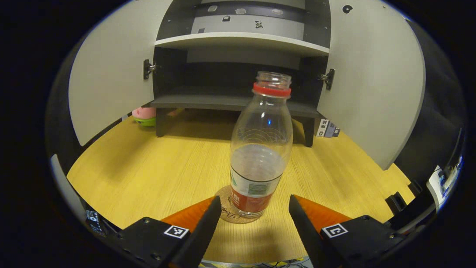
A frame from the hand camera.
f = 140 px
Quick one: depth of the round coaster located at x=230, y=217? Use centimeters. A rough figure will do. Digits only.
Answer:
18
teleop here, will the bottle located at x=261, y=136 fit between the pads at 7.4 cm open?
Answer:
Yes
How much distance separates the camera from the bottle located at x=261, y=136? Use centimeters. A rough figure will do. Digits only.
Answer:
11
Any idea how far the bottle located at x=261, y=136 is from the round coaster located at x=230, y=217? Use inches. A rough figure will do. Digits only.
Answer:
7
